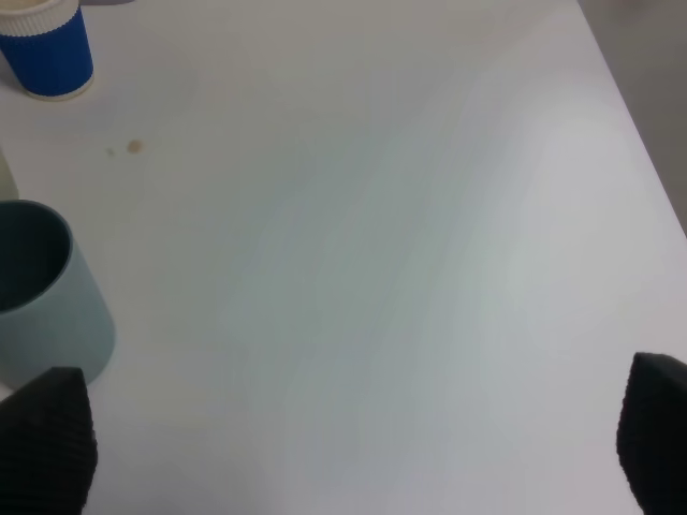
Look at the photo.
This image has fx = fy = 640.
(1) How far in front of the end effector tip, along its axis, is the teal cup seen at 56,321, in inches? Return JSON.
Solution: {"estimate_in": 7.7}
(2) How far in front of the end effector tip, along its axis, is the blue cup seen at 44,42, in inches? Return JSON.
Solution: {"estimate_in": 15.3}
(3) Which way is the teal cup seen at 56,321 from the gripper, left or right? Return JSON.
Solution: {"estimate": "left"}
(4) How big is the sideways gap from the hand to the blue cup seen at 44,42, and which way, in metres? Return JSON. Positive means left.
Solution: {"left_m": 0.213}
